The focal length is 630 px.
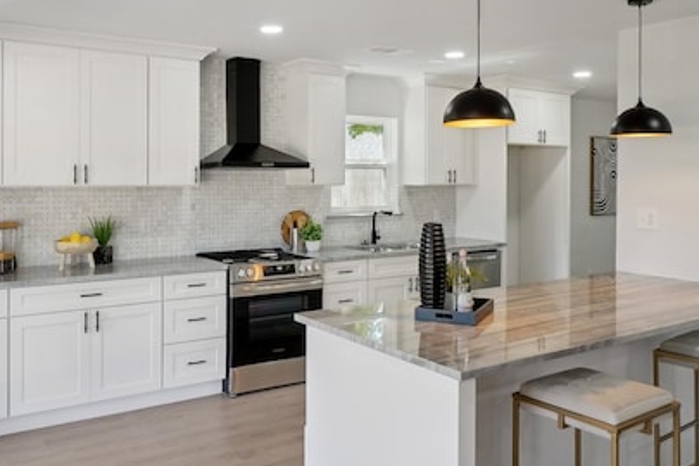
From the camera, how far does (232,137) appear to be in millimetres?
4807

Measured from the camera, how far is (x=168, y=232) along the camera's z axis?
15.4 ft

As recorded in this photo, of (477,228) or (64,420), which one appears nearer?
(64,420)

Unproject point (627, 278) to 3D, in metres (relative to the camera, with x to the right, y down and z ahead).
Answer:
(1.65, 0.26, 3.92)

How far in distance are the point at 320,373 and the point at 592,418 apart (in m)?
1.06

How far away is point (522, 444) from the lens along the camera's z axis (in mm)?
2658

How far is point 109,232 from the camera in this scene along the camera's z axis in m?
4.31

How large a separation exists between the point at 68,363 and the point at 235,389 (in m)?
1.15

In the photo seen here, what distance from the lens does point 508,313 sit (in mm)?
2904

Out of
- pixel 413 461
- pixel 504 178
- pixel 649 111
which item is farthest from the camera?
pixel 504 178

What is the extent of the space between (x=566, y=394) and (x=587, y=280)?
1590mm

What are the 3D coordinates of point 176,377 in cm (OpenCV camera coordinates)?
(-116, 96, 422)

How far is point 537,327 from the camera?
8.67ft

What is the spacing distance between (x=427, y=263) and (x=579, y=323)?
2.17 ft

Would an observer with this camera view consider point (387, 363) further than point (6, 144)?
No

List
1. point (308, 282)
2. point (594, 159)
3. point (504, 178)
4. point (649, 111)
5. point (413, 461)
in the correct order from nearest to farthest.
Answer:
point (413, 461) < point (649, 111) < point (308, 282) < point (504, 178) < point (594, 159)

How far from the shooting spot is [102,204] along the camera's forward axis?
4.38 metres

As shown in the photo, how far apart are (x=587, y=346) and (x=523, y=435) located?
0.52 metres

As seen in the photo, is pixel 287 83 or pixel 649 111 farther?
pixel 287 83

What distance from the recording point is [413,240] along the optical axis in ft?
20.3

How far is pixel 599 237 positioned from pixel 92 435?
594 cm

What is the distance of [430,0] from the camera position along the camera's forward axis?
3.27m

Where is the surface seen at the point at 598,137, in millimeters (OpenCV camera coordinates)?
(2862, -1122, 7400)
